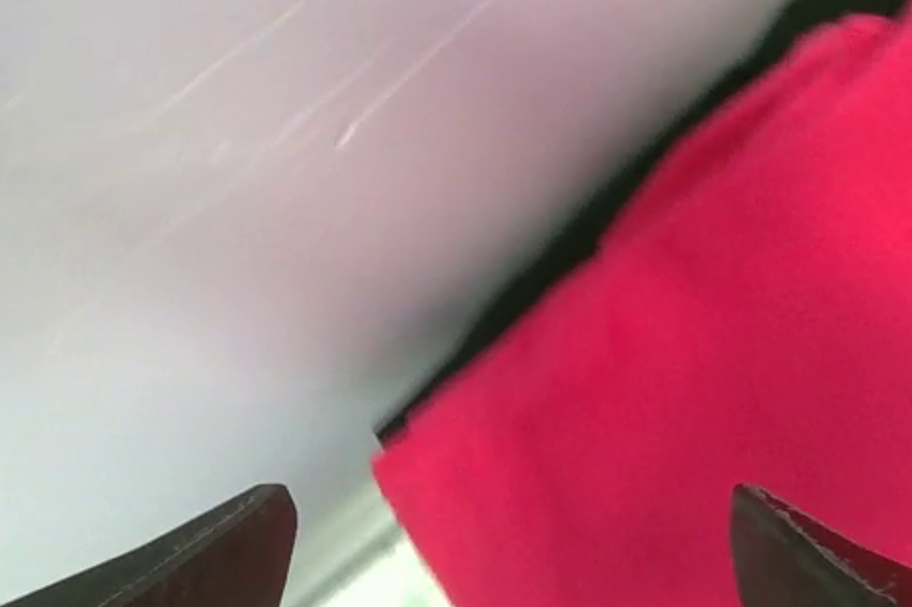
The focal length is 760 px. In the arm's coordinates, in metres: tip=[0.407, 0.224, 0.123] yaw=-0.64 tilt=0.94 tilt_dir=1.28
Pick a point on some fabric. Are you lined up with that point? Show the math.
Fabric: pixel (873, 303)
Going straight down, the gripper lands at: (608, 474)
Error right in the picture ≈ 0.065 m
Error up in the picture ≈ 0.041 m
Picture right, in the arm's axes = (cos(yaw), sin(yaw)) = (cos(-0.64), sin(-0.64)) = (0.802, -0.597)
Picture up, in the arm's axes = (-sin(yaw), cos(yaw)) = (0.597, 0.802)
Move = error right * picture right + error up * picture up = 0.065 * (0.802, -0.597) + 0.041 * (0.597, 0.802) = (0.077, -0.006) m
Goal = tip + move = (0.407, 0.224) + (0.077, -0.006) = (0.484, 0.218) m
Length of the move = sqrt(0.077^2 + (-0.006)^2) = 0.077 m
Lined up (within 0.02 m)? 0.077 >= 0.02, so no
